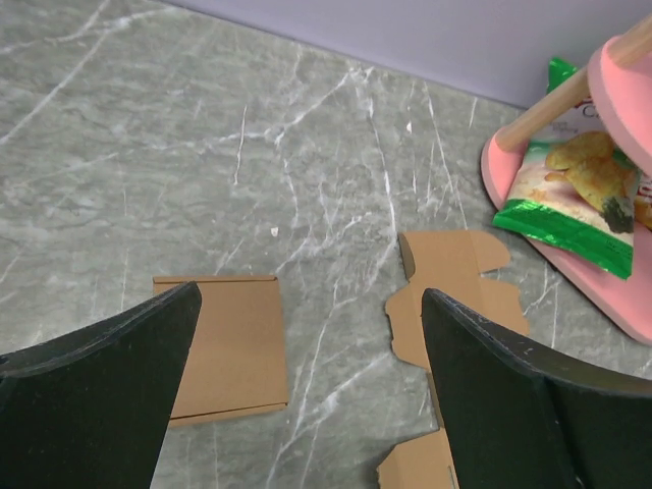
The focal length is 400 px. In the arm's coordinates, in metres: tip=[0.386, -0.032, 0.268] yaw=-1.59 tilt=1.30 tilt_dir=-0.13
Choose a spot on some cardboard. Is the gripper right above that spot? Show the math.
Cardboard: at (234, 377)
Spot straight below the gripper: (234, 356)
Gap right in the image: about 0.002 m
Gap up in the image: about -0.016 m
Image right, in the arm's axes = (cos(yaw), sin(yaw)) = (cos(-1.59), sin(-1.59)) = (-0.019, -1.000)
Image up, in the arm's axes = (-sin(yaw), cos(yaw)) = (1.000, -0.019)
Move = gap right * image right + gap up * image up = 0.002 * (-0.019, -1.000) + (-0.016) * (1.000, -0.019) = (-0.016, -0.002) m
New position = tip + move = (0.386, -0.032) + (-0.016, -0.002) = (0.370, -0.034) m
Length of the move = sqrt((-0.016)^2 + (-0.002)^2) = 0.016 m
Lined up (within 0.02 m)? 0.016 < 0.02, so yes
